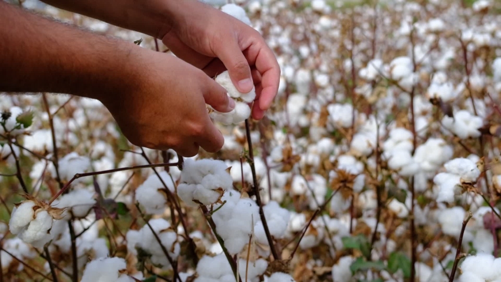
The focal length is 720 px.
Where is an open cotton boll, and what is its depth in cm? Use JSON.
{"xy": [203, 181], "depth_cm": 80.9}
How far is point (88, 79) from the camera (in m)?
0.712
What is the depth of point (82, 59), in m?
0.707
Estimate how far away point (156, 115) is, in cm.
74.0
